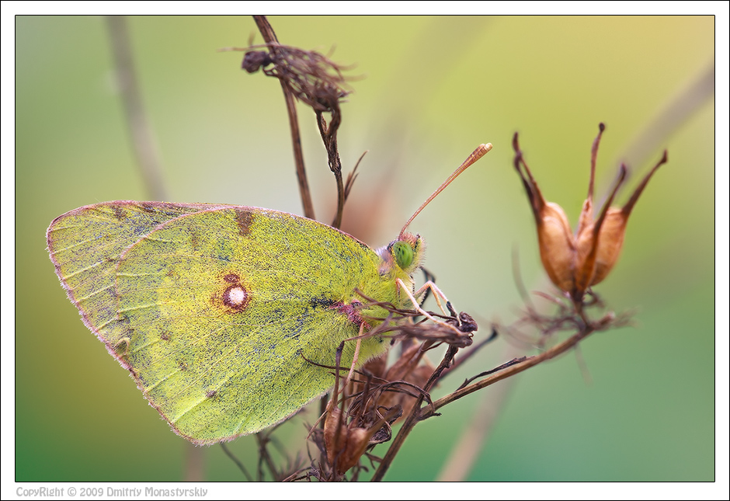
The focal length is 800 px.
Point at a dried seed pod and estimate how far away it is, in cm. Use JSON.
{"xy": [589, 234], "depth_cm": 5.8}
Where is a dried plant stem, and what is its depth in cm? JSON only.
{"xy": [477, 387], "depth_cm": 5.6}
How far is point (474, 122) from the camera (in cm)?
9.3
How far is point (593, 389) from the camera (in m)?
0.094
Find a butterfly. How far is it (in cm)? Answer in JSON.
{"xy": [230, 303], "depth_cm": 6.7}
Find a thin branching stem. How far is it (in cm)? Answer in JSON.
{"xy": [292, 121], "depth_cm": 5.9}
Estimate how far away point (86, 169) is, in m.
0.091
